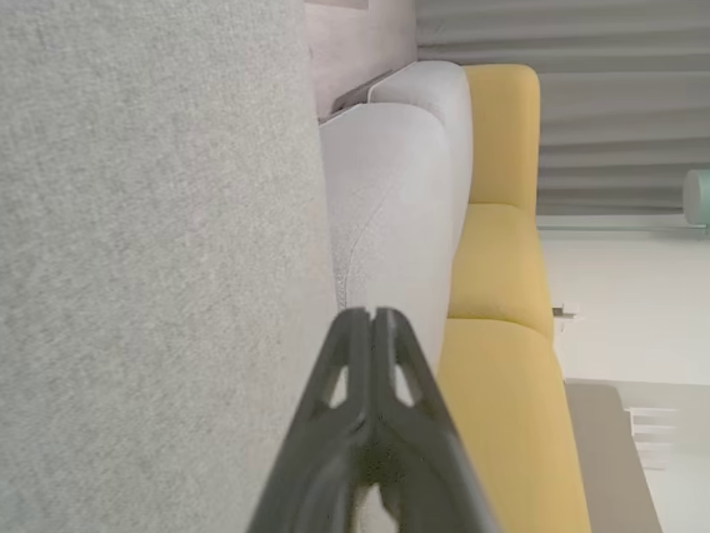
What's the length of the vector from the point at <283, 504> to the point at <211, 523>? Reply in plain English. In the real scene, the point at <283, 504> and the point at <211, 523> are separated by 17.6 centimetres, point to point.
does the point at <181, 275> sit closer to the lens than the point at <671, 352> does
True or false? true
Which one is less deep in the scene, the point at <11, 457> or the point at <283, 504>? Reply in plain English. In this photo, of the point at <11, 457> and the point at <283, 504>, the one closer to the camera is the point at <283, 504>.
Which object has the greater depth, the point at <211, 523> or the point at <456, 463>? Reply in plain English. Between the point at <211, 523> and the point at <456, 463>, the greater distance from the camera belongs to the point at <211, 523>.
what is distance between the point at <456, 463> and the point at <671, 352>
Reply in plain English. The estimated distance from the point at <671, 352> to the point at <456, 463> is 237.9 centimetres.
If you stretched a string from the point at <181, 275> straight to the point at <65, 444>, how long would it be? Reply in plain English. Taking depth into account, the point at <181, 275> and the point at <65, 444> are 6.8 centimetres apart.
Find the depth of the point at <65, 444>. Reply in plain English. The point at <65, 444> appears at a camera distance of 15.2 centimetres.
